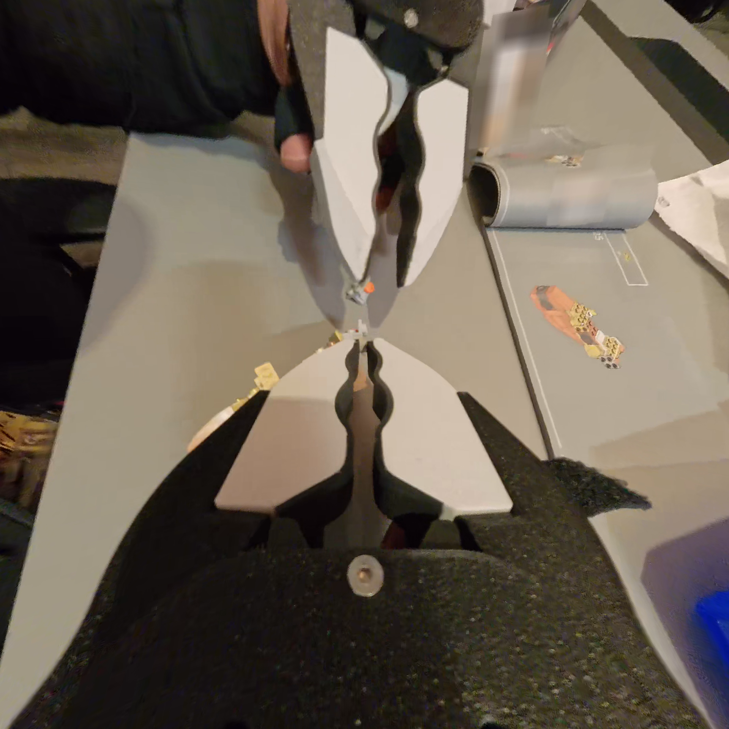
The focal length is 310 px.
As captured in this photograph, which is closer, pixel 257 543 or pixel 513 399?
pixel 257 543

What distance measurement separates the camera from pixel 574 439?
0.182m

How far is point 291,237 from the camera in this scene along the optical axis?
0.745 ft

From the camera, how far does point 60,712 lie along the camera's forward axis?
39mm

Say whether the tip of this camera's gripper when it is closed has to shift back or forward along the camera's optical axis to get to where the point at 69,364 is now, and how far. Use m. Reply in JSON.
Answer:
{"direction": "forward", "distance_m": 0.071}

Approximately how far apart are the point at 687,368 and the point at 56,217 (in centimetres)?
57.6

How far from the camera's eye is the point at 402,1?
0.402 ft

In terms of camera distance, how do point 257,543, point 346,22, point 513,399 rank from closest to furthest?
point 257,543 → point 346,22 → point 513,399

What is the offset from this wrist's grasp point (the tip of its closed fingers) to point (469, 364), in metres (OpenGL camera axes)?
(0.068, -0.009, -0.055)

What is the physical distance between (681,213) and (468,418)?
34.6cm

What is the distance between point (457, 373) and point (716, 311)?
0.734 feet

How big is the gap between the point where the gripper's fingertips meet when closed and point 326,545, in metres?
0.101

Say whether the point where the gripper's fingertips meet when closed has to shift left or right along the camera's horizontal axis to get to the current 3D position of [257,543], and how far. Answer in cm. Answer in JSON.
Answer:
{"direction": "left", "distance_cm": 2.1}

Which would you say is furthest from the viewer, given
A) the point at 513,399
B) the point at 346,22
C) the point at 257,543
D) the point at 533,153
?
the point at 533,153

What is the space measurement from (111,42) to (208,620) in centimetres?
32.7

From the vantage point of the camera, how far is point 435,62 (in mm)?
135

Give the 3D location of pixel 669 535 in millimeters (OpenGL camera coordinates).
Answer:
(168, -94, -168)

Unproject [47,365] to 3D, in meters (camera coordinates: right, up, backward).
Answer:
(-0.210, 0.000, -0.202)

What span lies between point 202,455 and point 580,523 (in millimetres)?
84

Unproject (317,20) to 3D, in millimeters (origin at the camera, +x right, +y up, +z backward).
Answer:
(-18, 129, -115)

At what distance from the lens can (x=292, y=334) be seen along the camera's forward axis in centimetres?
19.5

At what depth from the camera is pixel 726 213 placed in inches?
10.24

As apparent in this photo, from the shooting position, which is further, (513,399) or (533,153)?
(533,153)

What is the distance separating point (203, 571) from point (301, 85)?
156 millimetres

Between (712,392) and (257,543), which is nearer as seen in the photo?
(257,543)

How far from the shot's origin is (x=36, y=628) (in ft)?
0.419

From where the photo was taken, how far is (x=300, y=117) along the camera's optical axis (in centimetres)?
13.3
